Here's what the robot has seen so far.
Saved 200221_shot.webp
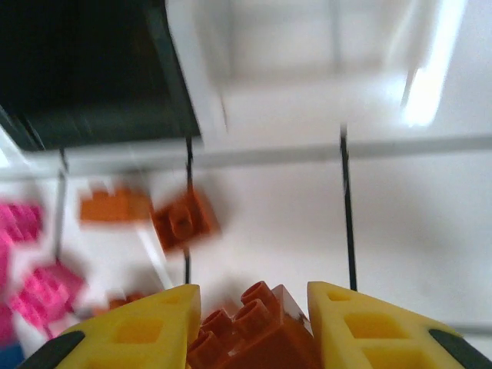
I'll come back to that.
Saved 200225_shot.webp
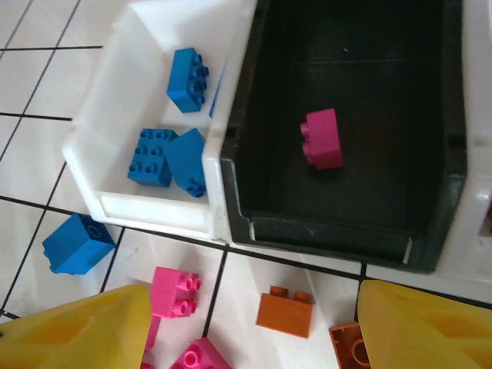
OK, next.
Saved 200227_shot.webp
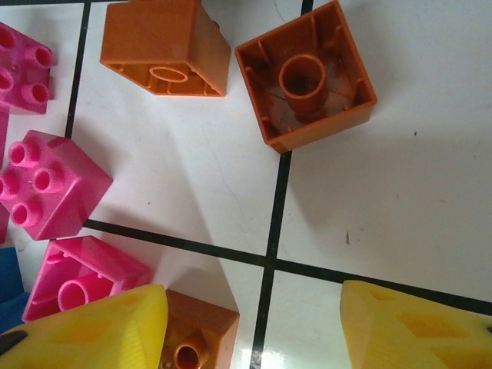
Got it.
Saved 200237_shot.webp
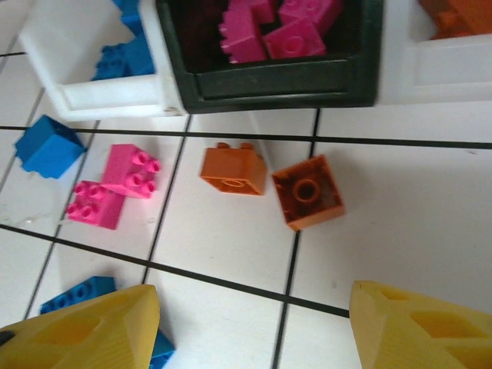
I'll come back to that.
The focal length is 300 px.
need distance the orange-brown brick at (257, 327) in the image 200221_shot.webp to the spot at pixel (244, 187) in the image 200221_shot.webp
Roughly 11.7 cm.

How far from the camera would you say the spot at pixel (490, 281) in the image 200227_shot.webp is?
It's 8.9 cm away.

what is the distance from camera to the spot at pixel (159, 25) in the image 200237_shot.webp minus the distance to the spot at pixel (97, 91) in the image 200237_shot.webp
Looks like -4.9 cm.

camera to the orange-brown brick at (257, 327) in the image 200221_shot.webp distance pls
I'd estimate 8.3 cm.

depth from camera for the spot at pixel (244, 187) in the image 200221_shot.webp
Roughly 19.3 cm.

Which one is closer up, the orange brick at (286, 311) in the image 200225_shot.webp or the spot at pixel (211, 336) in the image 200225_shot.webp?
The orange brick at (286, 311) in the image 200225_shot.webp is closer to the camera.

